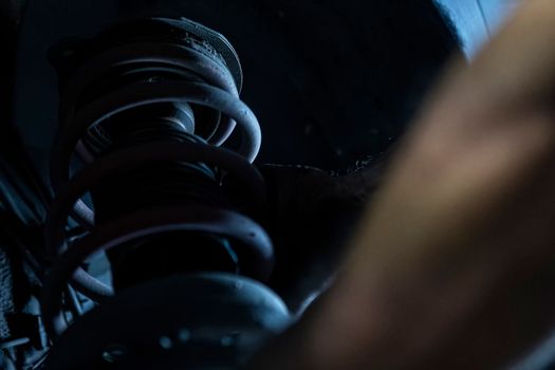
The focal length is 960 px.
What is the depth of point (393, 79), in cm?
81.4
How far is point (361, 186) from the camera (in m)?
0.675
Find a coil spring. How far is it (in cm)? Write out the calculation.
Location: (149, 143)
Endpoints: (54, 336), (203, 29)
Size in pixels = √((203 - 54)² + (336 - 29)²) = 341 px
Real size ≈ 25.0 cm
Distance from the camera = focal length · real size / size in pixels = 960 · 25.0 / 341 = 70.4 cm
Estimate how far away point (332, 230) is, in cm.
67.5
